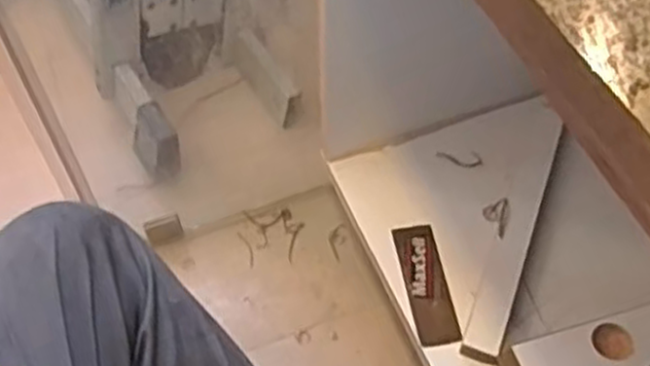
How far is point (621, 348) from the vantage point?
692 mm

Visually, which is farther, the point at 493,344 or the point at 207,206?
the point at 207,206

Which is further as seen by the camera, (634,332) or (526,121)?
(526,121)

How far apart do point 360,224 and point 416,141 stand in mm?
131

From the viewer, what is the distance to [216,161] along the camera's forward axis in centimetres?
105.3

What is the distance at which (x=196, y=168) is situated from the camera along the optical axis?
1057 millimetres

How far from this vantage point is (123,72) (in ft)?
3.46

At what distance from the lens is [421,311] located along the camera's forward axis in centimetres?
76.1

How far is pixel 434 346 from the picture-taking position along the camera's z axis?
739 millimetres

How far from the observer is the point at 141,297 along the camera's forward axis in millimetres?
608

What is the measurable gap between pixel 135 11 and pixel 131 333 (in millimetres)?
557

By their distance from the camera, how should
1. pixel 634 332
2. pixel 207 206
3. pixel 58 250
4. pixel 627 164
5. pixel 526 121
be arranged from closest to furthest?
pixel 627 164 < pixel 58 250 < pixel 634 332 < pixel 526 121 < pixel 207 206

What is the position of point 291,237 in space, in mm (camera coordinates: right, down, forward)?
(-44, 70, 977)

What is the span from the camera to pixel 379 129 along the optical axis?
0.89 metres

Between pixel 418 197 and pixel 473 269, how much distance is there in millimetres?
107

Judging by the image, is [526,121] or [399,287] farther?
[526,121]

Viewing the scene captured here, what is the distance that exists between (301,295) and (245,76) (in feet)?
1.23

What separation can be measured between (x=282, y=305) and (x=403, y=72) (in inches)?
12.45

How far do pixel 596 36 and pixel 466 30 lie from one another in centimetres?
63.6

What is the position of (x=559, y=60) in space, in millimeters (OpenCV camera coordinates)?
(111, -58, 360)

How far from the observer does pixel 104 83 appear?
3.472ft

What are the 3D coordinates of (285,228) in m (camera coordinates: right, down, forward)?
(-0.052, 0.059, 0.985)

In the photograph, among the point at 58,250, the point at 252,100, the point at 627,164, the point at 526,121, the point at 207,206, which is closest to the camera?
the point at 627,164
